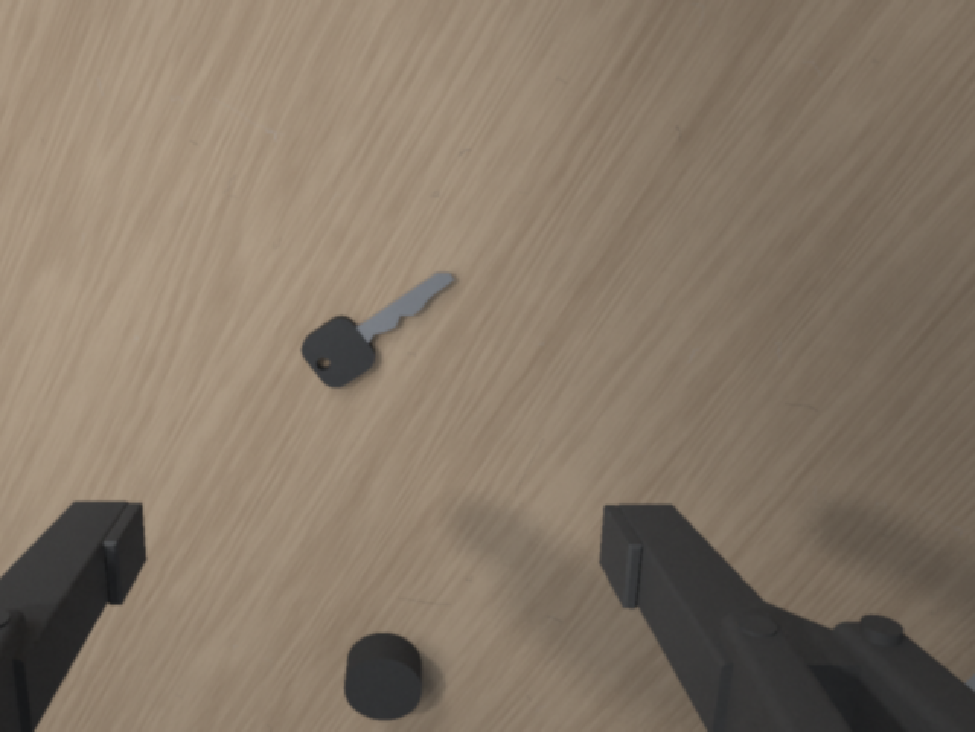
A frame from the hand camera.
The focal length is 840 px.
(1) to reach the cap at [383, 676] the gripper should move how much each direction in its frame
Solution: right: 3 millimetres, down: 104 millimetres, forward: 105 millimetres
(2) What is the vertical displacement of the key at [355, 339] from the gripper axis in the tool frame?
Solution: up: 9 millimetres
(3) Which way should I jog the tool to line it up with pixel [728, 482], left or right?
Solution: right
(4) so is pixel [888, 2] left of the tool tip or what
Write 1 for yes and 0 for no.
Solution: 0
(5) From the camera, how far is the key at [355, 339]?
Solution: 240 millimetres
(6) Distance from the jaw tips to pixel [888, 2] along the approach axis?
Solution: 91 millimetres
